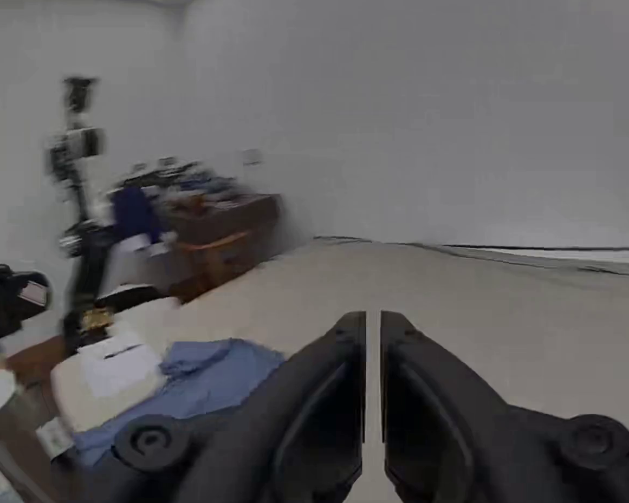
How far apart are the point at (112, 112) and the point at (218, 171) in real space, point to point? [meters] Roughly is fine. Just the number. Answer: 0.9
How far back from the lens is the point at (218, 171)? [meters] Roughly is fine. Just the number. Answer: 2.2
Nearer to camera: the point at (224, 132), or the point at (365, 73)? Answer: point at (365, 73)
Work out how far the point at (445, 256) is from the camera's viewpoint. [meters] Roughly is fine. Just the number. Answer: 1.2
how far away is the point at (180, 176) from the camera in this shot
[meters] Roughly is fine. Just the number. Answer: 1.5
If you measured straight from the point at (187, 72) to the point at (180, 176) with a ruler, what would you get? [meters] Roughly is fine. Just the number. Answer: 1.2
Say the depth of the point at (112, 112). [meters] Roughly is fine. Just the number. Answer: 1.8
